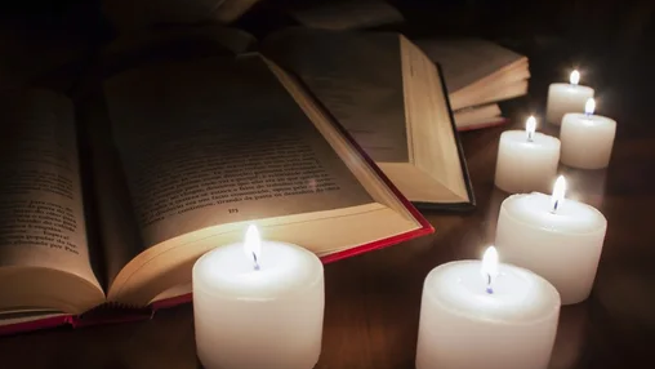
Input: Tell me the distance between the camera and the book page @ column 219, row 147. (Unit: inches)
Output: 19.0 inches
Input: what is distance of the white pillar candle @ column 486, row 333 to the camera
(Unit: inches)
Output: 14.8 inches
